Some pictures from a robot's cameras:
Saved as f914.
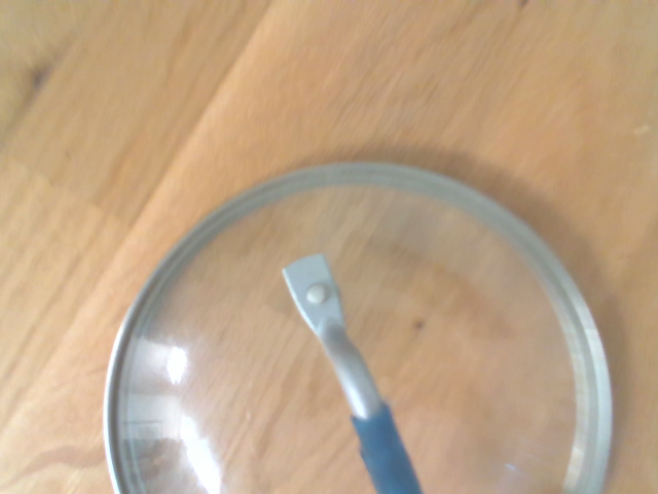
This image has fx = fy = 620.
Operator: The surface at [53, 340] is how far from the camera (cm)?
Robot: Around 20.2 cm.
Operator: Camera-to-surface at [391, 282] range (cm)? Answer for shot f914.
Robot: Around 20.8 cm.
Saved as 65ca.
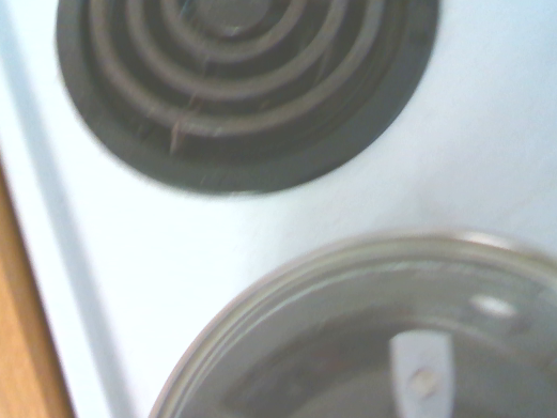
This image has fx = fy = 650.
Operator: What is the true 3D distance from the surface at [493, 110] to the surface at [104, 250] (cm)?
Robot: I'd say 19.1 cm.
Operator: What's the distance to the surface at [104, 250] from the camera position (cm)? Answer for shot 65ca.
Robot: That's 30.5 cm.
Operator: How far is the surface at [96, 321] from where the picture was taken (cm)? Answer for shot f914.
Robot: The depth is 20.3 cm.
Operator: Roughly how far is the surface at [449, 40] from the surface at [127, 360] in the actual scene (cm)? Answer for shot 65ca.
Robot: Estimated: 21.0 cm.
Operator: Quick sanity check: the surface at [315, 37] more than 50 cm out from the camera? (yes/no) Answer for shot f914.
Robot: no
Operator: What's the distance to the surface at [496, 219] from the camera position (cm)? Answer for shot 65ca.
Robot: 28.5 cm.
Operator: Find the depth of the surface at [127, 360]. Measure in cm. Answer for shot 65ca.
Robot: Depth: 29.3 cm.
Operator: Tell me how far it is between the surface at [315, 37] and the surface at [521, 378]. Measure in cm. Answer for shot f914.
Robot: That's roughly 13.4 cm.
